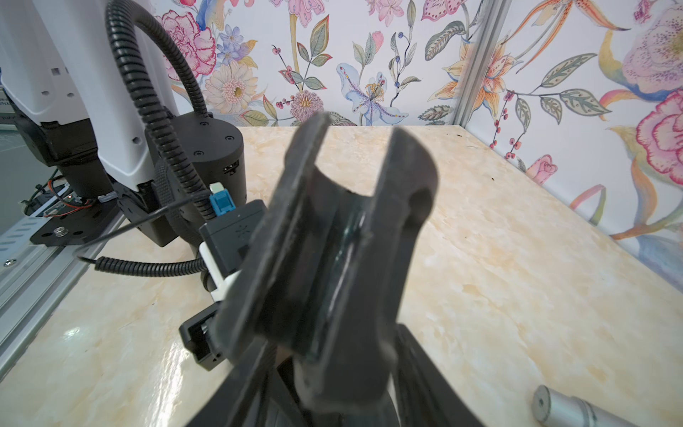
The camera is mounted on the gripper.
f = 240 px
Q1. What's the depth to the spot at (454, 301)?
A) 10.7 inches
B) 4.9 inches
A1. A

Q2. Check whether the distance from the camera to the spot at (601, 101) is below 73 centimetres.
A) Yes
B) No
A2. A

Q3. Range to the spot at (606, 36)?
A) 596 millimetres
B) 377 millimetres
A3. B

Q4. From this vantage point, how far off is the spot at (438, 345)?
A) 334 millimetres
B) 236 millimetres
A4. B

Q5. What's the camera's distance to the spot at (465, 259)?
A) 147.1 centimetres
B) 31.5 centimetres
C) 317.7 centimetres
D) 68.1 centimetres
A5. B

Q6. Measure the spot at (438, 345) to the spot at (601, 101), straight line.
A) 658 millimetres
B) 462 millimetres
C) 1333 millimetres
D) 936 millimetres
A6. B

